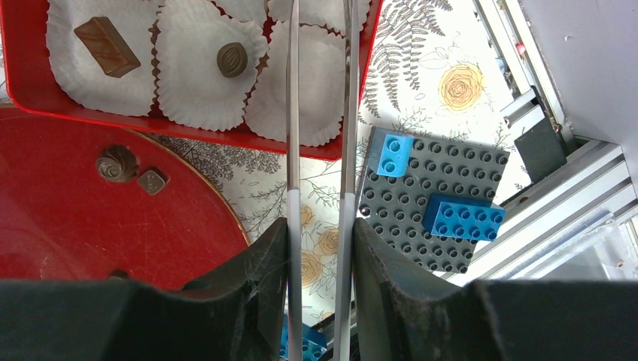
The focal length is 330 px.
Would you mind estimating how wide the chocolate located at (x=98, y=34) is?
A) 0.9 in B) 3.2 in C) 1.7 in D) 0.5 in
A)
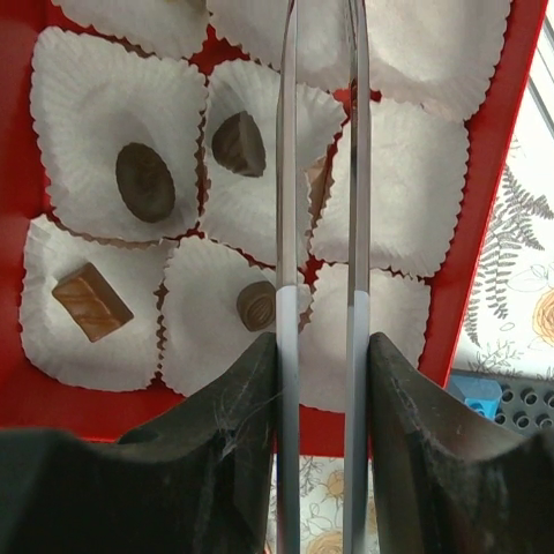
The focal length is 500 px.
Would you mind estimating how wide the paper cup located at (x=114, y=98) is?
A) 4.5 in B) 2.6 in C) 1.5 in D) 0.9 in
B)
